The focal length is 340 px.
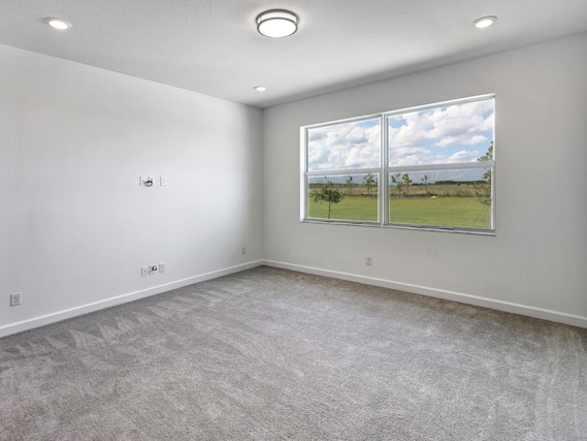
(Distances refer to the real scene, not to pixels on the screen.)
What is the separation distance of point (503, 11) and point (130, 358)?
3906 millimetres

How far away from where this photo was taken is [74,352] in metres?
2.62

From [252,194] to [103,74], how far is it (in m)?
2.63

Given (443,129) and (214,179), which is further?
(214,179)

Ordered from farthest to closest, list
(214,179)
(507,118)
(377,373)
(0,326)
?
(214,179) > (507,118) > (0,326) > (377,373)

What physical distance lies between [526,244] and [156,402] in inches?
139

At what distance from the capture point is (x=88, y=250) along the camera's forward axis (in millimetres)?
3528

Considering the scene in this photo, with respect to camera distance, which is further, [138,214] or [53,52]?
[138,214]

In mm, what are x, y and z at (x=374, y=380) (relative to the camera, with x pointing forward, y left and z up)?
(2262, -541, -1067)

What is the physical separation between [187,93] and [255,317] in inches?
120

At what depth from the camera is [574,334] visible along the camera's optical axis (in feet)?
9.80

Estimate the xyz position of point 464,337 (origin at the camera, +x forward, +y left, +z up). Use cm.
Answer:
(293, -147, -100)

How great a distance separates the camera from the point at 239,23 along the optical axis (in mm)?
2704

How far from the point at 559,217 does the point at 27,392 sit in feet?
14.6

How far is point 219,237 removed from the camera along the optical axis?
196 inches

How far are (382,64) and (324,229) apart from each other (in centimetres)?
230

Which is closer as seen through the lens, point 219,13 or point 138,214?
point 219,13

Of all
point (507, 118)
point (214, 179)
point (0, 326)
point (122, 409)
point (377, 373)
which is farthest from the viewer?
point (214, 179)

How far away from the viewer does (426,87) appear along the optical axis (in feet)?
12.9

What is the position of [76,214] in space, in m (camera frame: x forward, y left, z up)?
(3.42, 2.25, 0.06)

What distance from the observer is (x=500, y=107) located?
3486mm

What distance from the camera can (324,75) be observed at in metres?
4.03

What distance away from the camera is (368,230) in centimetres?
454
